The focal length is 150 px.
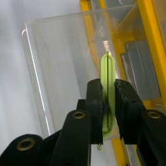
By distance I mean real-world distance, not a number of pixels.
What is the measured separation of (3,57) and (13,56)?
0.061 feet

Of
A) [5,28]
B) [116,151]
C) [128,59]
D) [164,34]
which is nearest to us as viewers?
[164,34]

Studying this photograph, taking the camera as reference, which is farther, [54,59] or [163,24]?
[54,59]

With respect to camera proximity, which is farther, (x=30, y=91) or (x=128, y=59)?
(x=30, y=91)

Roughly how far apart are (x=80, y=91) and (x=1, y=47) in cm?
18.7

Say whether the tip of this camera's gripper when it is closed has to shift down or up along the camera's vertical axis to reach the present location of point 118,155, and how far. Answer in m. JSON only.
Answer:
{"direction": "down", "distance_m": 0.141}

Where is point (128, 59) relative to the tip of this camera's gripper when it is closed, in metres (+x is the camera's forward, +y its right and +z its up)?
(0.117, 0.053, 0.043)

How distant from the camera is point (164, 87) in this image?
128mm

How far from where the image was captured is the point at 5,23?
0.328 m

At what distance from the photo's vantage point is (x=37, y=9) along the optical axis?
34.0cm

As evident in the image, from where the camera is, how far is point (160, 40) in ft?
0.421

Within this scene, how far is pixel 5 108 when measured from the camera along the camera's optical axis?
1.015 ft

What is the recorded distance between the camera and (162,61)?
0.414ft

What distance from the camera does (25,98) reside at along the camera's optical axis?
31.6 cm

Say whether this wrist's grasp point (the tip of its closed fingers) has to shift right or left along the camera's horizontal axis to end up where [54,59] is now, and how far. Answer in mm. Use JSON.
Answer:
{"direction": "left", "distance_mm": 79}

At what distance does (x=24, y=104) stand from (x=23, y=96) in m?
0.016

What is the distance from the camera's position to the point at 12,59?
0.322 metres

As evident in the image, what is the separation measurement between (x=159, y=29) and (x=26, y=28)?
0.391 feet

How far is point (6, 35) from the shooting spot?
1.069ft

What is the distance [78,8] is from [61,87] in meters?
0.189

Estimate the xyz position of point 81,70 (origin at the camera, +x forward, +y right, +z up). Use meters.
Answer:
(0.337, -0.002, 0.027)

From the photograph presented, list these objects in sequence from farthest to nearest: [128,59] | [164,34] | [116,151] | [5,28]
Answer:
[5,28]
[116,151]
[128,59]
[164,34]

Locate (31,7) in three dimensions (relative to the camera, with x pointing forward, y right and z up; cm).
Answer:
(33.9, -11.2, 16.7)

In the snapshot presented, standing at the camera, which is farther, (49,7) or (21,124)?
(49,7)

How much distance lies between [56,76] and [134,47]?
0.174 m

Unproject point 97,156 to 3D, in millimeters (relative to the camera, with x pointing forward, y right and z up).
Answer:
(319, 31, -157)

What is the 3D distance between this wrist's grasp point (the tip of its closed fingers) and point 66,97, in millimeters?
223
